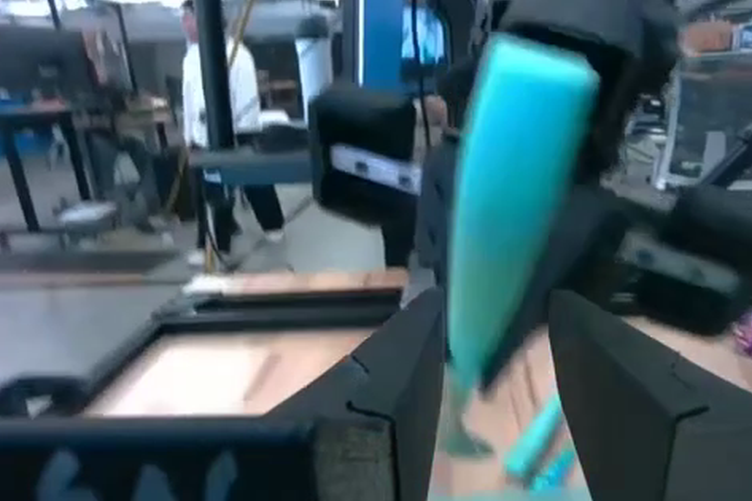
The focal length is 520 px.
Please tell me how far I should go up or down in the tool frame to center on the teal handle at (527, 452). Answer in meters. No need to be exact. 0.23 down
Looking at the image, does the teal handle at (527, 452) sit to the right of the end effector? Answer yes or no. Yes.
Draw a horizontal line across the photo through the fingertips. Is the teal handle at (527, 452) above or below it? Below.
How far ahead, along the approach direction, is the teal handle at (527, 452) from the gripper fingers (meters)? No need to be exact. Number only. 0.20
